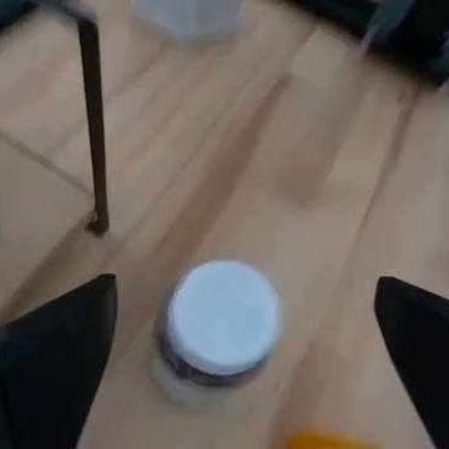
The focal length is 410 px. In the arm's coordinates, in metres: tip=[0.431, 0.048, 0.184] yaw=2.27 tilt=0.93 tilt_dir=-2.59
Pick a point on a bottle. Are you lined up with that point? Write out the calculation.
Bottle: pixel (218, 327)
Spot straight below the gripper: (207, 369)
Error right in the picture ≈ 0.004 m
Error up in the picture ≈ 0.016 m
Picture right, in the arm's axes = (cos(yaw), sin(yaw)) = (cos(2.27), sin(2.27)) = (-0.644, 0.765)
Picture up, in the arm's axes = (-sin(yaw), cos(yaw)) = (-0.765, -0.644)
Move = error right × picture right + error up × picture up = 0.004 × (-0.644, 0.765) + 0.016 × (-0.765, -0.644) = (-0.015, -0.007) m
New position = tip + move = (0.431, 0.048) + (-0.015, -0.007) = (0.416, 0.041) m
Length of the move = √((-0.015)² + (-0.007)²) = 0.017 m
Lined up (within 0.02 m)? 0.017 < 0.02, so yes
